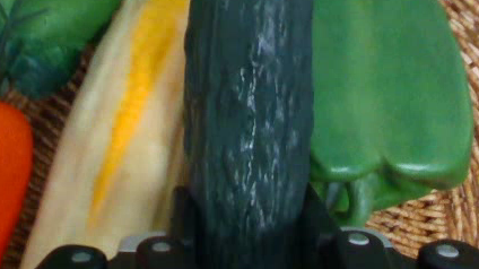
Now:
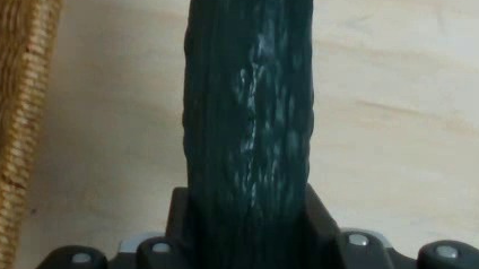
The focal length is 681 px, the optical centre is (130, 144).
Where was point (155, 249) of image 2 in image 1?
on the gripper
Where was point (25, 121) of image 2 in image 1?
out of view
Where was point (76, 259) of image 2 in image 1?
on the gripper
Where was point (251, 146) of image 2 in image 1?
moved
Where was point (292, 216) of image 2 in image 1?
moved
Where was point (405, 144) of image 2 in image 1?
out of view
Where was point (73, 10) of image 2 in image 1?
out of view
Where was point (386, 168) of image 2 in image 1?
out of view
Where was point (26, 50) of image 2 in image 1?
out of view
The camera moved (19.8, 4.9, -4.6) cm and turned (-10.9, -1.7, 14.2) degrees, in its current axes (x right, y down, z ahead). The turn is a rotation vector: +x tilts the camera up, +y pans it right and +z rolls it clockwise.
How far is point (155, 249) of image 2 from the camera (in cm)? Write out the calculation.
In image 1: it moves with the camera, so can't triangulate
Estimated depth ≈ 15.0 cm
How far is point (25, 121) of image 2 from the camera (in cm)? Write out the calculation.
In image 1: out of view, so can't triangulate
Estimated depth ≈ 23.0 cm
